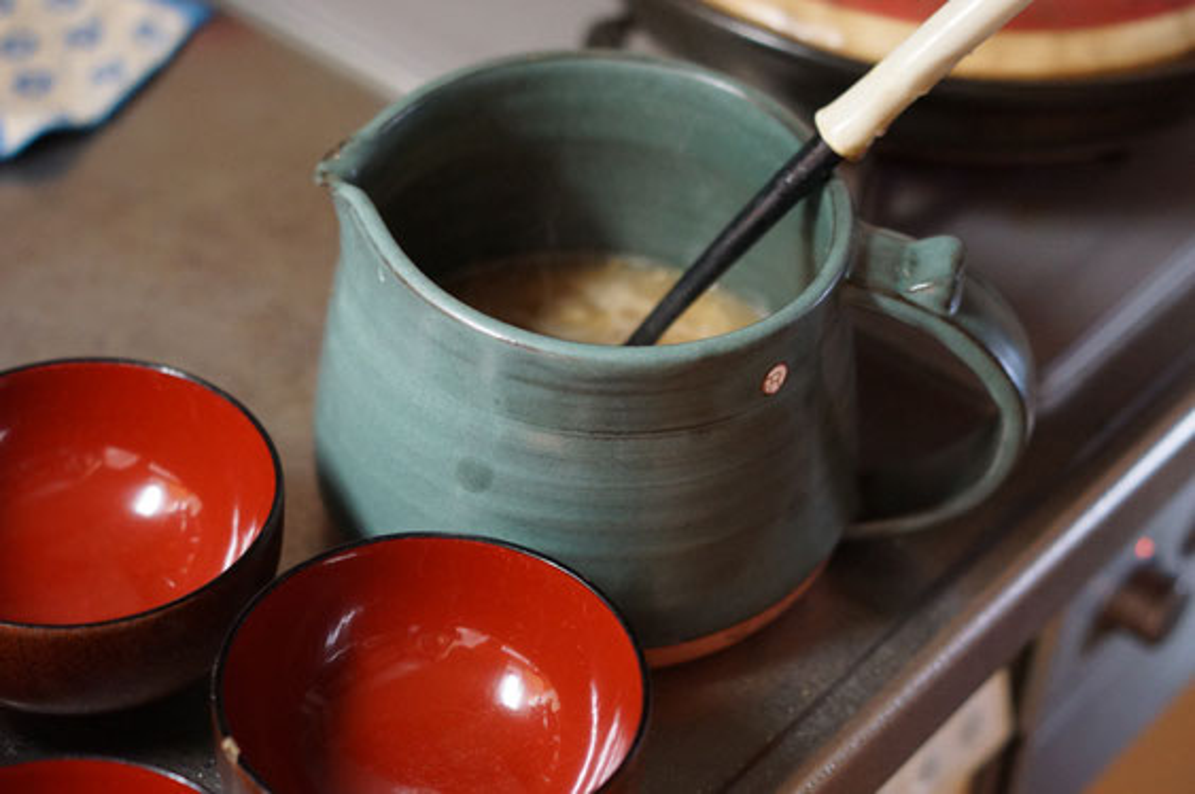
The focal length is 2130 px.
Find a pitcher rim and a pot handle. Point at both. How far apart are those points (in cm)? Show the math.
Pitcher rim: pixel (548, 344), depth ≈ 56.3 cm
Pot handle: pixel (966, 338), depth ≈ 61.6 cm
Gap across the image ≈ 12.0 cm
Depth gap = 61.6 - 56.3 = 5.3 cm
Straight-line distance = sqrt(gap across the image^2 + depth gap^2) = sqrt(12.0^2 + 5.3^2) = 13.1 cm
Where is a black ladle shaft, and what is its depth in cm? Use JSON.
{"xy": [741, 234], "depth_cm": 64.0}
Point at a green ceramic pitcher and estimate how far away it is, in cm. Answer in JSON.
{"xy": [622, 423], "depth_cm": 57.6}
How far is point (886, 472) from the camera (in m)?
0.701
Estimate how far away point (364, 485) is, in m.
0.627
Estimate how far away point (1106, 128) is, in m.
0.775
